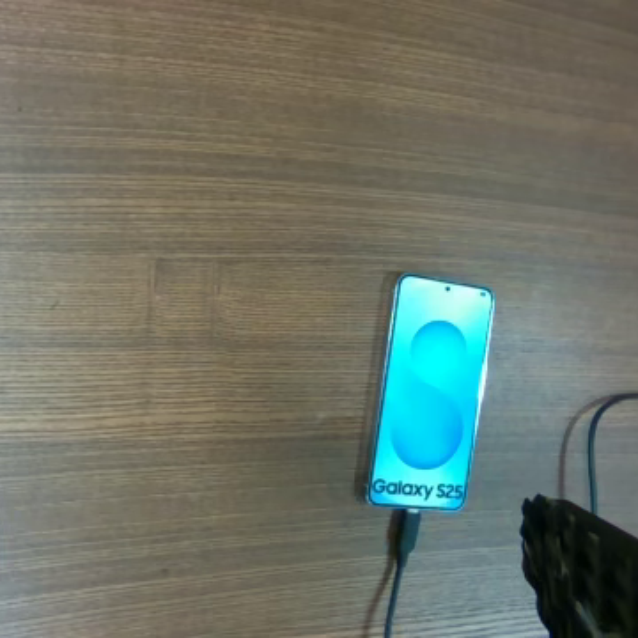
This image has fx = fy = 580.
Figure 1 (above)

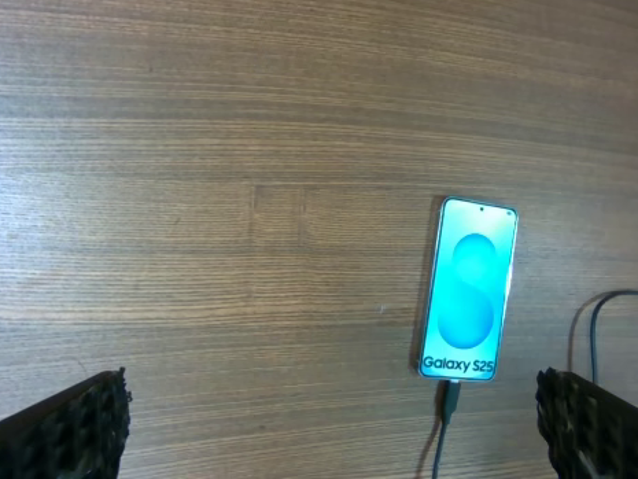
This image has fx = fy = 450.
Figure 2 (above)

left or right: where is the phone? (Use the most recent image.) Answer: right
